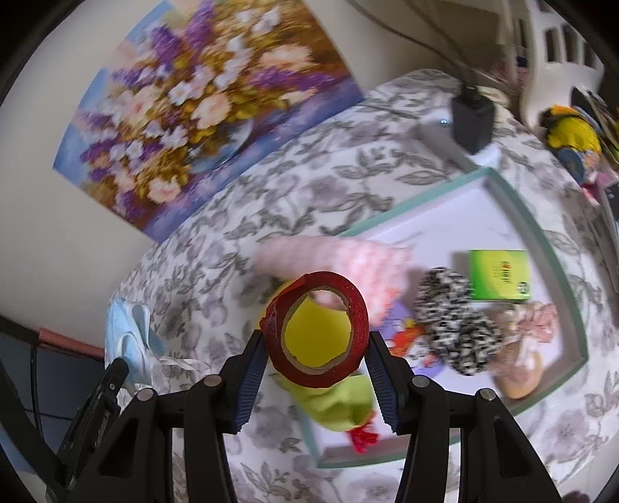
How much jaw opening does the red tape roll at pixel (284,304) require in meters? Answer in JSON. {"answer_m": 0.054}
I need to know which is nearer the camera, the pink fluffy cloth at pixel (375,266) or the red tape roll at pixel (284,304). Answer in JSON. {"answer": "red tape roll"}
